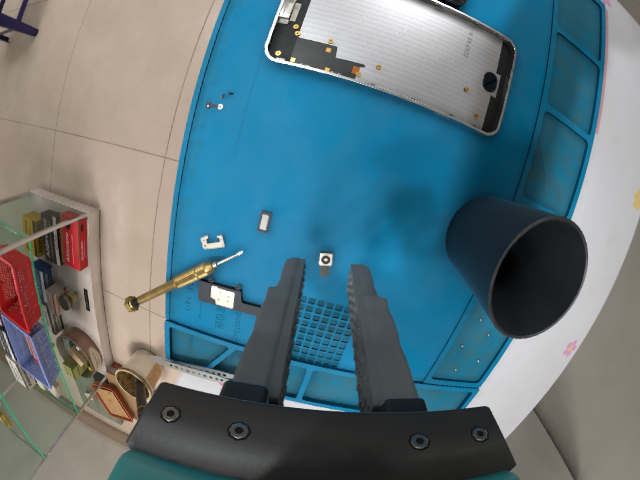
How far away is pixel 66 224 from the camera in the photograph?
0.69 m

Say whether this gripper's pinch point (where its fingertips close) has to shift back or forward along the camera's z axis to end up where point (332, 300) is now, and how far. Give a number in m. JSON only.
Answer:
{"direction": "forward", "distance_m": 0.037}

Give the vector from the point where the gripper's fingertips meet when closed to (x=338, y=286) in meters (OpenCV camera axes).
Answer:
(0.009, 0.013, 0.034)

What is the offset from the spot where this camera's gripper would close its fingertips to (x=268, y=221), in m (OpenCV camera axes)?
(-0.037, -0.032, 0.018)

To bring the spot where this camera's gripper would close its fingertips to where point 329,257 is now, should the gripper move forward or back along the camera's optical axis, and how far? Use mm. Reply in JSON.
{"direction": "forward", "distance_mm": 21}

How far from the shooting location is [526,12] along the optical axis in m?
0.13

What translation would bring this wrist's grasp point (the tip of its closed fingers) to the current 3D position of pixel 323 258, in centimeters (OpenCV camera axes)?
(-0.2, -0.8, 2.1)

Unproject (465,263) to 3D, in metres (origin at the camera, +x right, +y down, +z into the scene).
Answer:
(0.082, 0.013, 0.149)

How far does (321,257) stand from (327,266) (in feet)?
0.03

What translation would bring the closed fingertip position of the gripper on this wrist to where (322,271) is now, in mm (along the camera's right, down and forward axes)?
(-2, 2, 30)

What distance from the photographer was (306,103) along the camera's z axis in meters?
0.16

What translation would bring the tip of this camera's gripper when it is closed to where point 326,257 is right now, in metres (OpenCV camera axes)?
(0.000, -0.008, 0.020)

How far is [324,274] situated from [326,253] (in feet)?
0.06

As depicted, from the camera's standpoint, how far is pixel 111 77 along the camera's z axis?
27.99 inches

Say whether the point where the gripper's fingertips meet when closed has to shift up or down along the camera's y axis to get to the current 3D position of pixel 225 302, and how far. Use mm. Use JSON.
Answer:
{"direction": "down", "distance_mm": 26}

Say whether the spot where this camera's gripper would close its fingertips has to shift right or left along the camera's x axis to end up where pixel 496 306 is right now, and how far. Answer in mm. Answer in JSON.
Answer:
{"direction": "right", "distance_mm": 103}

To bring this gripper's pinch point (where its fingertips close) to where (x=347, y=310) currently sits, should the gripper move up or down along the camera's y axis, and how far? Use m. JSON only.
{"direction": "down", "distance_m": 0.032}

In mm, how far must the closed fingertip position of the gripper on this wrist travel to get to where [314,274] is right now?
32

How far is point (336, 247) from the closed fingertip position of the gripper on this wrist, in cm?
3.0
